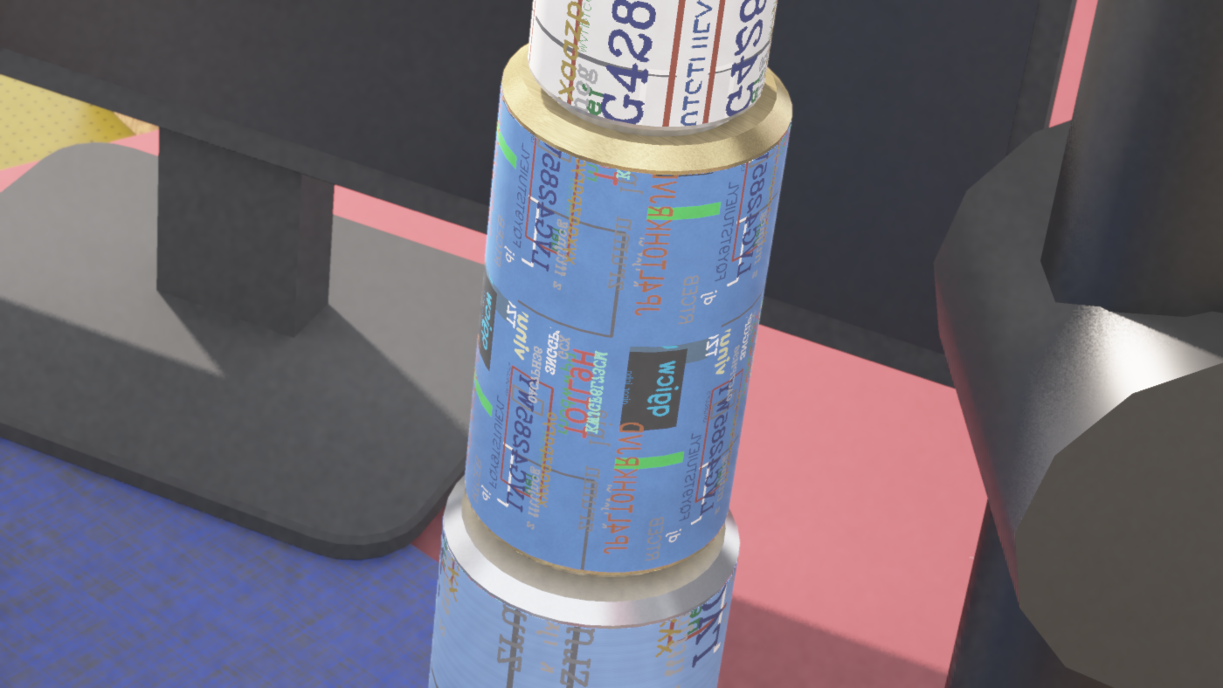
Q1. Tell me how far into the scene the can at [618, 329] sits, measured from the camera. Answer in cm. Just the number.
A1. 64.1

Q2. Tell me how far into the scene point [471, 5] sits, measured from the camera. Answer in cm. Just the number.
A2. 87.7

Q3. Tell me how far into the scene point [113, 117] sits, measured from the camera. Answer in cm. Just the number.
A3. 287.2

